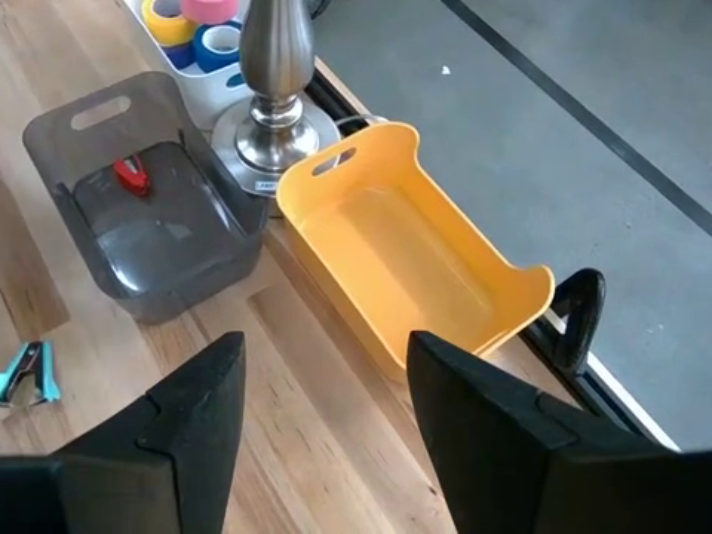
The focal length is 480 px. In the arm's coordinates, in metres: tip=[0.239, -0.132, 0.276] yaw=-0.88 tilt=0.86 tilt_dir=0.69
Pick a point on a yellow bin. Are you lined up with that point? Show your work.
Yellow bin: at (405, 266)
Where the gripper would land if lowered vertically: (302, 474)
Offset right in the picture ≈ 0.097 m
Offset up in the picture ≈ 0.175 m
Picture right, in the arm's axes = (cos(yaw), sin(yaw)) = (cos(-0.88), sin(-0.88)) = (0.637, -0.771)
Picture up, in the arm's axes = (-sin(yaw), cos(yaw)) = (0.771, 0.637)
Move = offset right × picture right + offset up × picture up = 0.097 × (0.637, -0.771) + 0.175 × (0.771, 0.637) = (0.197, 0.037) m
Target = tip + move = (0.239, -0.132) + (0.197, 0.037) = (0.436, -0.095) m
Distance to move = √(0.197² + 0.037²) = 0.200 m
Lined up (within 0.02 m)? 0.200 ≥ 0.02, so no
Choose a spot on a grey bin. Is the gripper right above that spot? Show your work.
Grey bin: at (168, 244)
Where the gripper would land if lowered vertically: (302, 474)
Offset right in the picture ≈ -0.122 m
Offset up in the picture ≈ 0.197 m
Picture right, in the arm's axes = (cos(yaw), sin(yaw)) = (cos(-0.88), sin(-0.88)) = (0.637, -0.771)
Picture up, in the arm's axes = (-sin(yaw), cos(yaw)) = (0.771, 0.637)
Move = offset right × picture right + offset up × picture up = -0.122 × (0.637, -0.771) + 0.197 × (0.771, 0.637) = (0.074, 0.220) m
Target = tip + move = (0.239, -0.132) + (0.074, 0.220) = (0.313, 0.088) m
Distance to move = √(0.074² + 0.220²) = 0.232 m
Lined up (within 0.02 m)? 0.232 ≥ 0.02, so no
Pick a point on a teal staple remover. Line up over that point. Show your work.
Teal staple remover: at (33, 358)
Where the gripper would land if lowered vertically: (302, 474)
Offset right in the picture ≈ -0.215 m
Offset up in the picture ≈ 0.083 m
Picture right, in the arm's axes = (cos(yaw), sin(yaw)) = (cos(-0.88), sin(-0.88)) = (0.637, -0.771)
Picture up, in the arm's axes = (-sin(yaw), cos(yaw)) = (0.771, 0.637)
Move = offset right × picture right + offset up × picture up = -0.215 × (0.637, -0.771) + 0.083 × (0.771, 0.637) = (-0.073, 0.219) m
Target = tip + move = (0.239, -0.132) + (-0.073, 0.219) = (0.166, 0.087) m
Distance to move = √((-0.073)² + 0.219²) = 0.231 m
Lined up to begin with (within 0.02 m)? 0.231 ≥ 0.02, so no
